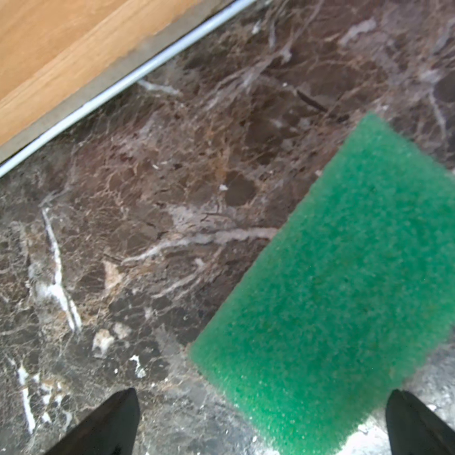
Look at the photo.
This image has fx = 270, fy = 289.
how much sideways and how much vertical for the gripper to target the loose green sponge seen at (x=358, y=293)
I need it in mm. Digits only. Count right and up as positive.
[+38, +29]
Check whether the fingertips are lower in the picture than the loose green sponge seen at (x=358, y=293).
yes
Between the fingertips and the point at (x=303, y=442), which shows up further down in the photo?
the point at (x=303, y=442)
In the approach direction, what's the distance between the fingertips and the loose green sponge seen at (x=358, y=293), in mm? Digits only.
21
